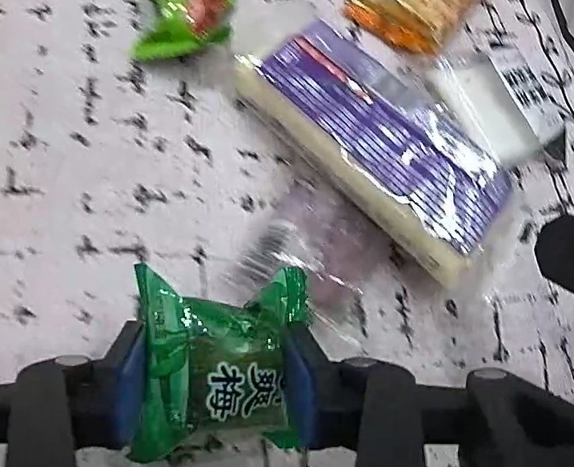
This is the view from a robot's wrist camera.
What's nearer the camera in this picture, the white-and-black pack at (503, 100) or the light green candy at (187, 4)?
Answer: The closer one is the light green candy.
How far does the camera sit from the purple biscuit pack at (371, 140)?
Answer: It's about 206 millimeters away.
Looking at this photo, what's the depth of the dark green candy packet at (215, 372)?
Answer: Estimated at 135 millimeters.
For the spot at pixel (288, 420) and the spot at pixel (104, 291), whose distance to the camera is larger?
Answer: The spot at pixel (104, 291) lies farther out.
Distance of the spot at pixel (557, 37) from the lens?
Answer: The camera is 314 millimeters from the spot at pixel (557, 37).
depth from camera for the spot at pixel (69, 58)
Answer: Somewhere near 211 millimeters.
Does the spot at pixel (5, 102) sit beyond the 100 millimeters mark from the camera?
Answer: yes
